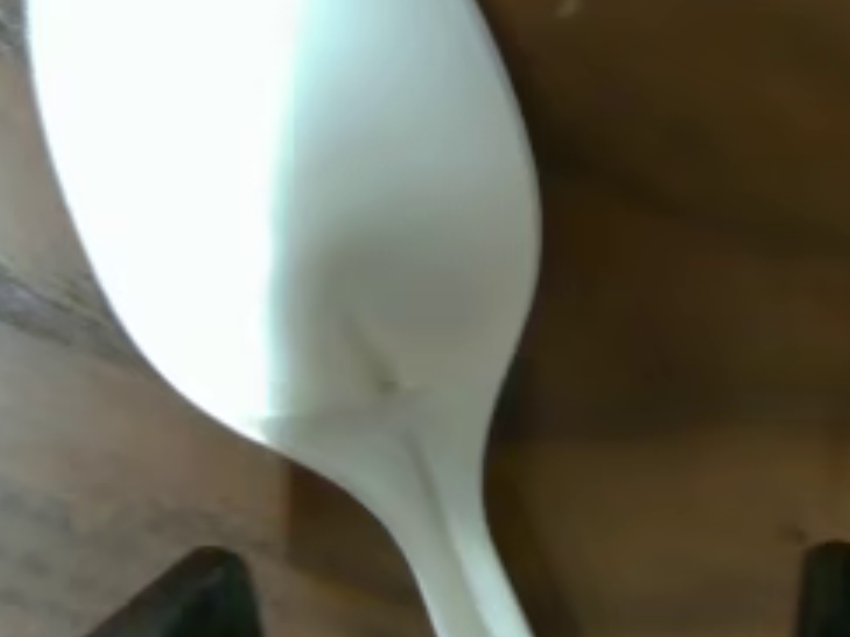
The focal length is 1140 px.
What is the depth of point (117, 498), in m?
0.104
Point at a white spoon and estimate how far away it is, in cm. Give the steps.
Location: (274, 85)
Edges: (154, 363), (536, 236)
Size in the image = √((536 - 154)² + (363 - 236)²) = 403 px
Actual size ≈ 3.5 cm
Depth = focal length · actual size / size in the image = 1140 · 3.5 / 403 = 9.9 cm
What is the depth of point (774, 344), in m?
0.109
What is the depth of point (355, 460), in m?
0.103
